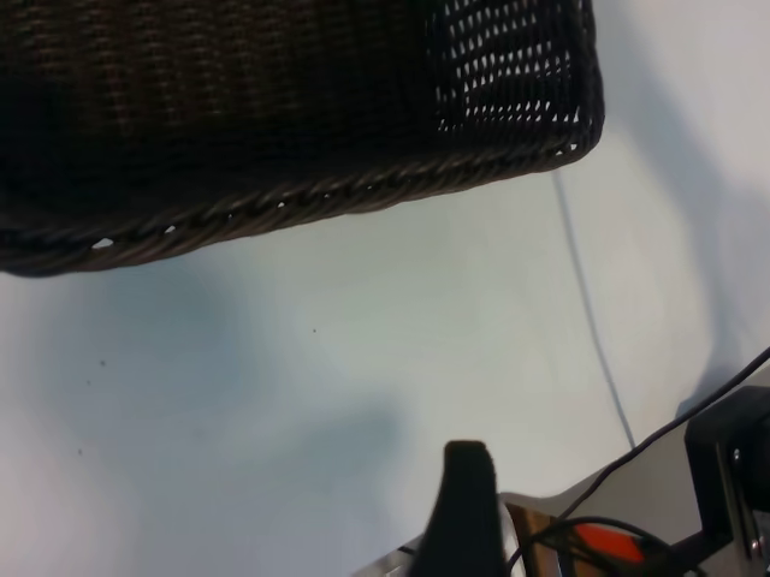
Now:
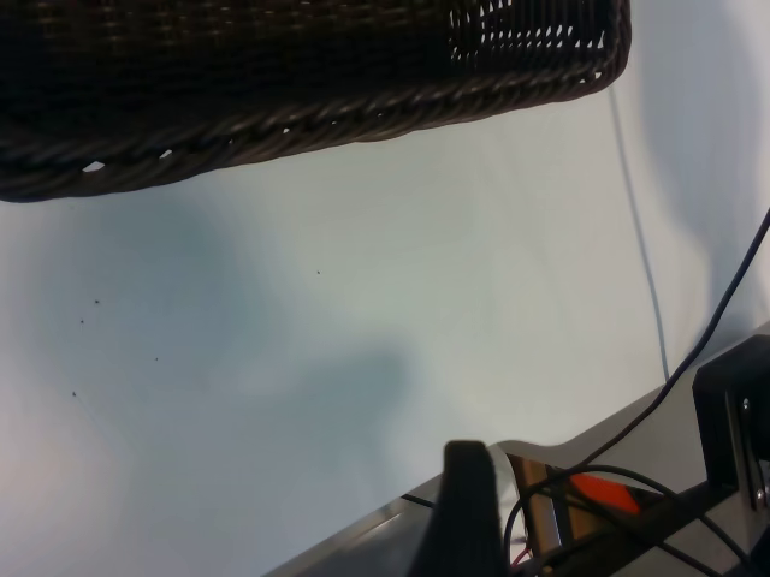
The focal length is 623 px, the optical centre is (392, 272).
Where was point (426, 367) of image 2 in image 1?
[418, 423]
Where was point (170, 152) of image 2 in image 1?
[173, 228]
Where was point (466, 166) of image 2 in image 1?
[454, 228]
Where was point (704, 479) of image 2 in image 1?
[698, 529]
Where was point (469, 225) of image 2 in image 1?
[459, 284]
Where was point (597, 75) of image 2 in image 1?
[573, 146]
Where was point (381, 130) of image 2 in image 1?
[370, 203]
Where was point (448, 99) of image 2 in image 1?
[431, 173]
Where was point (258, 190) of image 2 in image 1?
[255, 255]
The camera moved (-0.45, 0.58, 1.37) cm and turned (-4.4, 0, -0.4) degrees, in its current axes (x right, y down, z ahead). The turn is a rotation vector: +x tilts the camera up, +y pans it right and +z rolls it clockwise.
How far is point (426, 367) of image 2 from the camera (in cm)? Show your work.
Same point in image 1: (418, 423)
Lens distortion: small
With the camera's turn undone = (418, 423) rotated by (4.4, 0, 0.4) degrees = (417, 373)
Disparity in x = 417 - 426 = -9 px, too small to triangulate
Depth: about 33.4 cm
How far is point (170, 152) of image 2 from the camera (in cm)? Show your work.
Same point in image 1: (173, 228)
Lens distortion: small
With the camera's turn undone = (173, 228) rotated by (4.4, 0, 0.4) degrees = (172, 178)
Disparity in y = 178 - 152 = 26 px
Pixels from centre = 178 - 272 = -94 px
Depth = (focal length * move down - pixels from centre * move ahead) / disparity = (623 * 0.58 - (-94) * 1.37) / 26 = (361.34 - (-128.78)) / 26 = 490.12 / 26 = 18.9 cm
